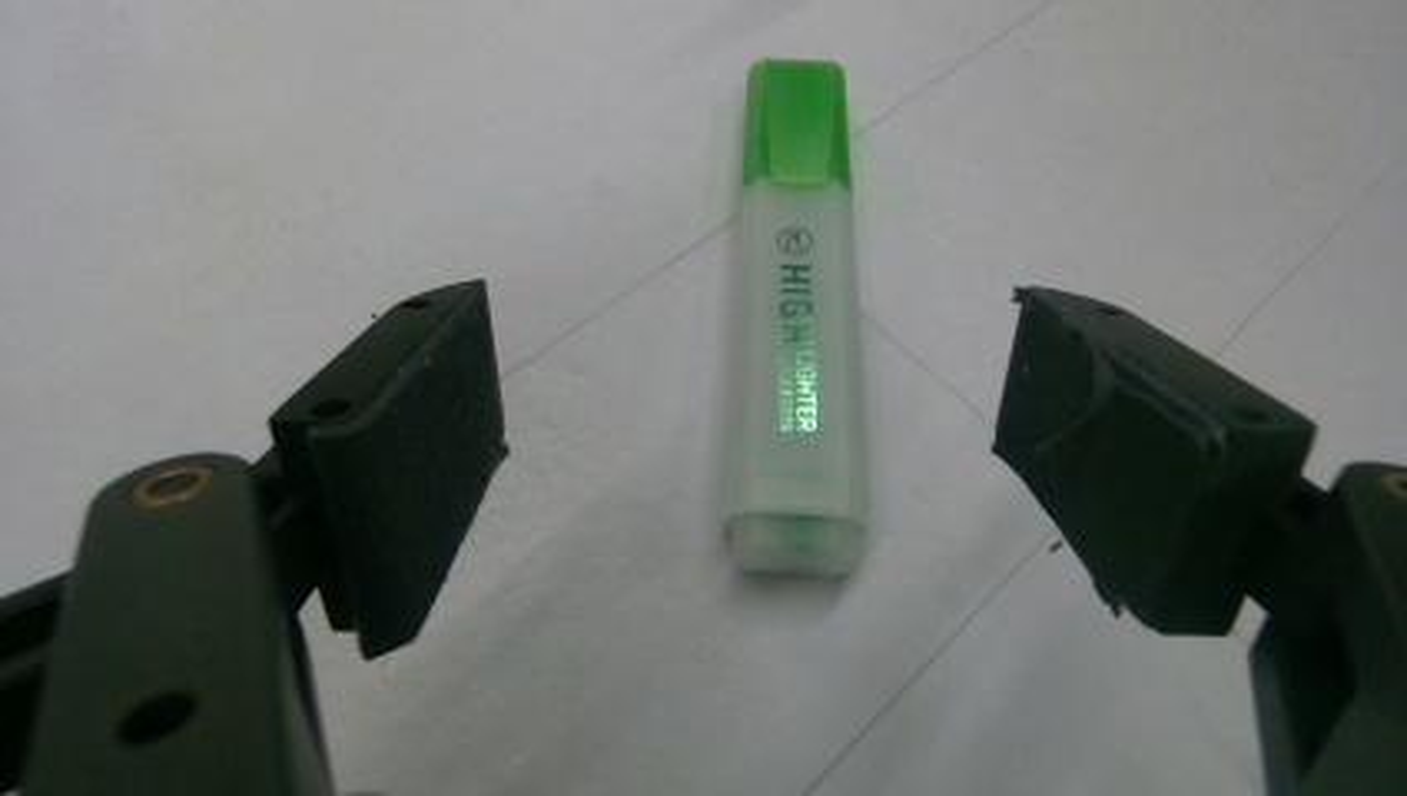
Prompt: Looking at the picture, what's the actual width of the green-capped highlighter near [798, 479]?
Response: 2.3 cm

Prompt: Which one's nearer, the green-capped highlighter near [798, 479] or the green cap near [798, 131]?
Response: the green-capped highlighter

